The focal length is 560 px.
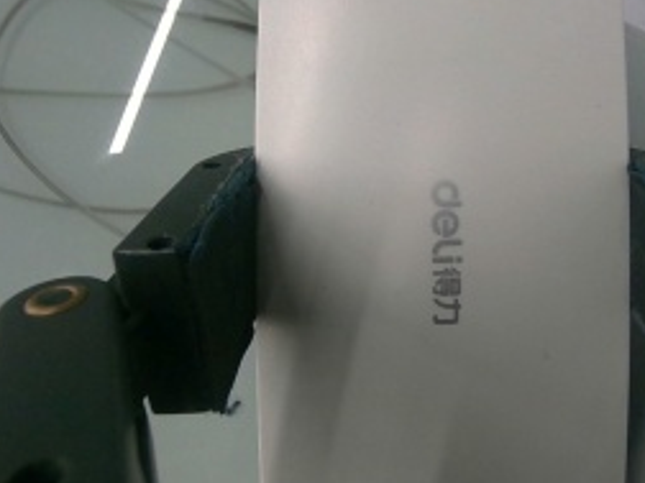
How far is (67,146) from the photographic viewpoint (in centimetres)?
32.3

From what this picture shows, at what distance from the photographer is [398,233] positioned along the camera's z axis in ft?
0.302

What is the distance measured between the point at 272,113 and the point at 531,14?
4.7 centimetres

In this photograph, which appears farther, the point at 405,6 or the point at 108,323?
the point at 405,6

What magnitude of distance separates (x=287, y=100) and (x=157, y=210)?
29mm

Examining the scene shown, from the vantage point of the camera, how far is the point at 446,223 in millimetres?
90

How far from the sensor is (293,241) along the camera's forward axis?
0.316 ft

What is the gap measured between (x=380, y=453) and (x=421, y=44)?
6.9cm

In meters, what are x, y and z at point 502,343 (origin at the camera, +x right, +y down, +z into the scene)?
(0.030, 0.017, 0.088)

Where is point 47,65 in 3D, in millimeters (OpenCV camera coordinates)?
(-154, -101, 338)

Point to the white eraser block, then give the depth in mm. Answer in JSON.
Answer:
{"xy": [441, 226], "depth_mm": 90}

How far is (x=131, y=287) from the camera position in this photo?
0.246 ft

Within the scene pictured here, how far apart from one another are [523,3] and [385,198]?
40 mm

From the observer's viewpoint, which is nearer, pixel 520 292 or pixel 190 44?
pixel 520 292

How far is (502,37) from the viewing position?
0.292 ft

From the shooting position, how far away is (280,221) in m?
0.097

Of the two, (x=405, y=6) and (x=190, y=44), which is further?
(x=190, y=44)

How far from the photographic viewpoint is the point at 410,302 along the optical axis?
9.1 cm
